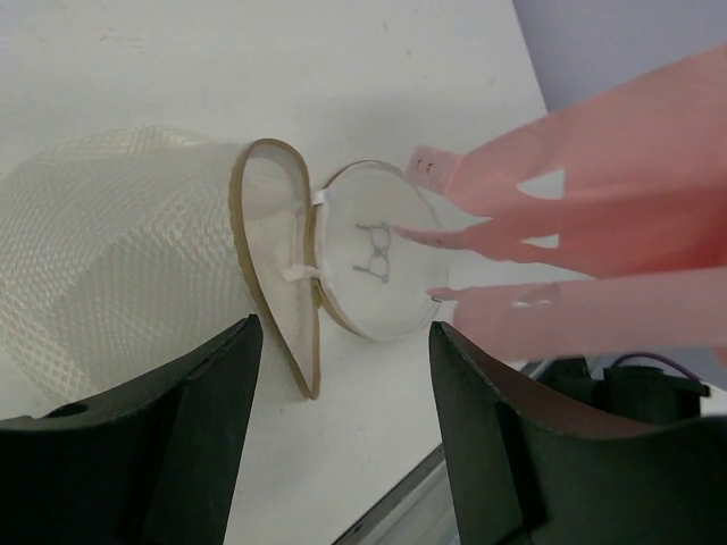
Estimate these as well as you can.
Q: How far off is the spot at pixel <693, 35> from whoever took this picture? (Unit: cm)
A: About 53.8 centimetres
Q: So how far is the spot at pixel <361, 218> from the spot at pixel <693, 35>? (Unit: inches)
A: About 19.4 inches
